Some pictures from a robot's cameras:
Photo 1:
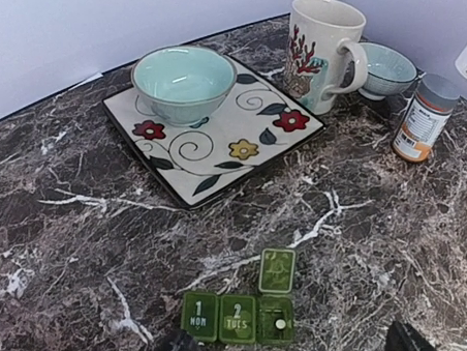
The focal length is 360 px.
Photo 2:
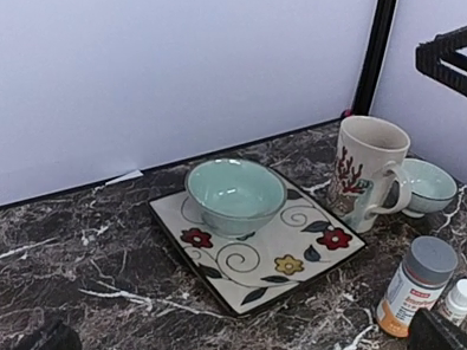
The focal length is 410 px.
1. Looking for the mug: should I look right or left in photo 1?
Right
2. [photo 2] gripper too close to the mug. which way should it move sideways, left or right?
Left
